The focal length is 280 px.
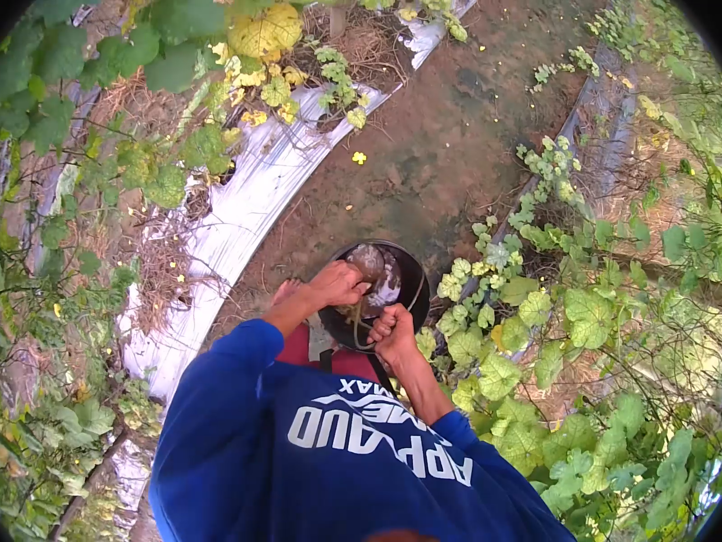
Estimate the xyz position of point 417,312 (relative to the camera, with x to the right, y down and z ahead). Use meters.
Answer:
(0.157, 0.113, 0.749)

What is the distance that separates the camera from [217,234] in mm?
1027

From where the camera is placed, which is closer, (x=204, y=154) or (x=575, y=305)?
(x=575, y=305)

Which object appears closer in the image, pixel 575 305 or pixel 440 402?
pixel 440 402

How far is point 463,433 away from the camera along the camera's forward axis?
36.5 cm

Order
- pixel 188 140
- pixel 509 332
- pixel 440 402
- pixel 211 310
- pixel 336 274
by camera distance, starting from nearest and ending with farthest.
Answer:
1. pixel 440 402
2. pixel 336 274
3. pixel 188 140
4. pixel 509 332
5. pixel 211 310

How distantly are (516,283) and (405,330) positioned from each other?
2.941 feet

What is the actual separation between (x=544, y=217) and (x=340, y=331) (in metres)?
1.168

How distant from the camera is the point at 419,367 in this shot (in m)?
0.458

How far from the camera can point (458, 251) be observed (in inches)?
49.55

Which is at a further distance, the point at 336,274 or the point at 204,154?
the point at 204,154

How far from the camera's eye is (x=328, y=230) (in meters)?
1.222

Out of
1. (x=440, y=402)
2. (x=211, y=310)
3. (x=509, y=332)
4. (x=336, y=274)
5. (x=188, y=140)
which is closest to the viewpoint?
(x=440, y=402)

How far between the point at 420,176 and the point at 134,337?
1.654 m

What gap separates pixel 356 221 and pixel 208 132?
758 mm

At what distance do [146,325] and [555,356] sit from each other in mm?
1750

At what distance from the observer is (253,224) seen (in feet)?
3.523

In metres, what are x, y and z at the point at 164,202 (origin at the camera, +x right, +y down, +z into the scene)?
(-0.516, -0.188, 0.579)

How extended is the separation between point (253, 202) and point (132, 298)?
0.813 metres

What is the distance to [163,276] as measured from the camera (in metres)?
0.962

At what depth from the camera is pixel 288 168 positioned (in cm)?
104.1

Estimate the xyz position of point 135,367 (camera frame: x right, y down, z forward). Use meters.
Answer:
(-1.221, 0.506, 1.057)

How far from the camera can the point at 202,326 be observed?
1.130 meters
